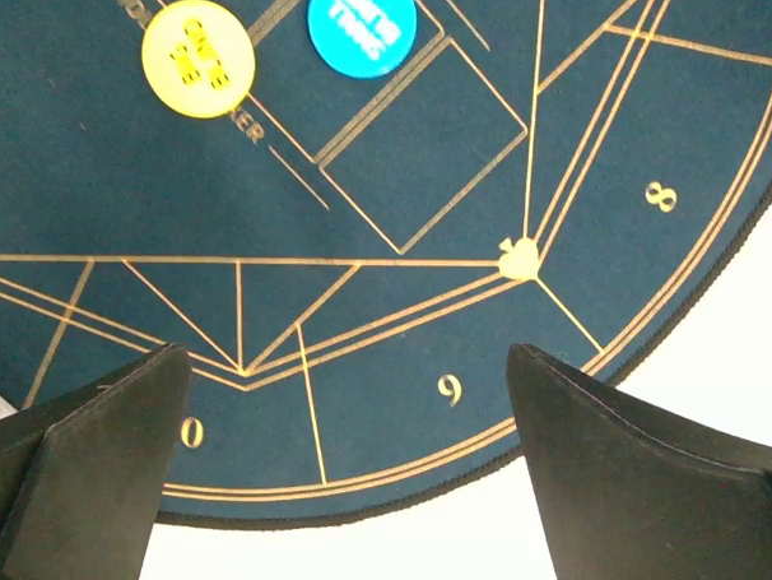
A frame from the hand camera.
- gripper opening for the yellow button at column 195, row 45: 5 cm.
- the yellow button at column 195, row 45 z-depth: 25 cm.
